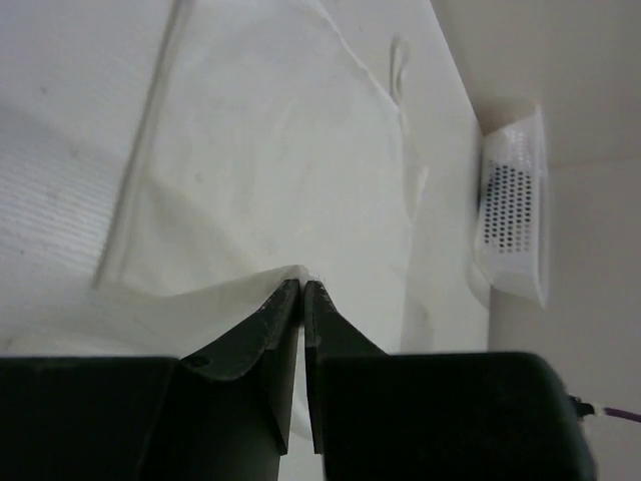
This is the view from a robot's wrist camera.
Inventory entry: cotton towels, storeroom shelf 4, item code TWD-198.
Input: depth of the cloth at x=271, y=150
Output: The depth is 266 mm.
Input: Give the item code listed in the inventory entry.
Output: The item code listed is TWD-198.
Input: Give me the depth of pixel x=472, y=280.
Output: Close to 701 mm.
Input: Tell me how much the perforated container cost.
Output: Can't tell its price from the photo.
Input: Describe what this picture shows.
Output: A dark two-fingered gripper is over a pale cloth spread on a light surface, with a white perforated plastic basket off to the right.
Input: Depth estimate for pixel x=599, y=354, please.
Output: That's 736 mm.
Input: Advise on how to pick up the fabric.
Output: Pinch a raised fold or an edge gently between the fingers and lift slowly so it doesn't slip or snag.
